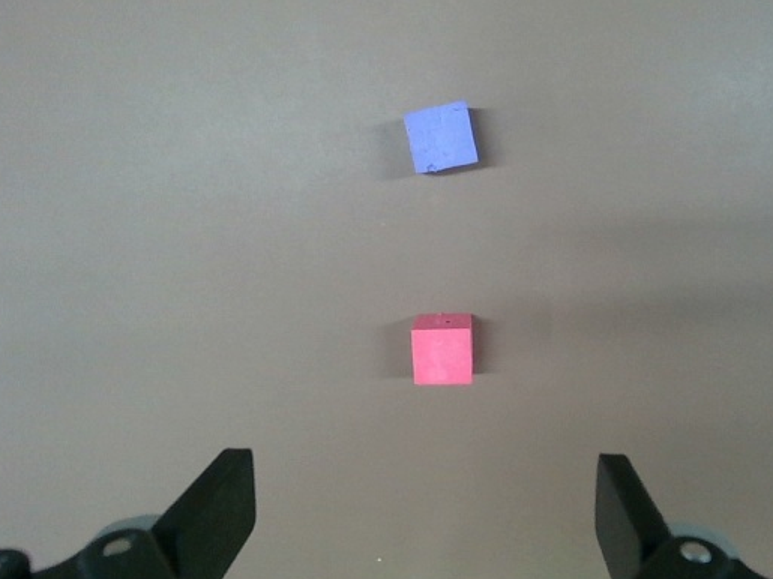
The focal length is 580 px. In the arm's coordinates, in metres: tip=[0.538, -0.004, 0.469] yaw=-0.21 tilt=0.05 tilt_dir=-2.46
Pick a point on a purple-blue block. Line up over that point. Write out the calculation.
Purple-blue block: at (439, 129)
Spot straight below the gripper: (466, 270)
Error right in the picture ≈ -0.022 m
Error up in the picture ≈ 0.143 m
Picture right, in the arm's axes = (cos(yaw), sin(yaw)) = (cos(-0.21), sin(-0.21)) = (0.978, -0.208)
Picture up, in the arm's axes = (-sin(yaw), cos(yaw)) = (0.208, 0.978)
Move = error right × picture right + error up × picture up = -0.022 × (0.978, -0.208) + 0.143 × (0.208, 0.978) = (0.008, 0.144) m
Goal = tip + move = (0.538, -0.004) + (0.008, 0.144) = (0.546, 0.140) m
Length of the move = √(0.008² + 0.144²) = 0.144 m
Already lined up (within 0.02 m)? 0.144 ≥ 0.02, so no
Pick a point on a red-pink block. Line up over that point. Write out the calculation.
Red-pink block: at (443, 357)
Spot straight below the gripper: (466, 270)
Error right in the picture ≈ -0.024 m
Error up in the picture ≈ -0.083 m
Picture right, in the arm's axes = (cos(yaw), sin(yaw)) = (cos(-0.21), sin(-0.21)) = (0.978, -0.208)
Picture up, in the arm's axes = (-sin(yaw), cos(yaw)) = (0.208, 0.978)
Move = error right × picture right + error up × picture up = -0.024 × (0.978, -0.208) + (-0.083) × (0.208, 0.978) = (-0.041, -0.076) m
Goal = tip + move = (0.538, -0.004) + (-0.041, -0.076) = (0.497, -0.080) m
Length of the move = √((-0.041)² + (-0.076)²) = 0.086 m
Already lined up (within 0.02 m)? 0.086 ≥ 0.02, so no
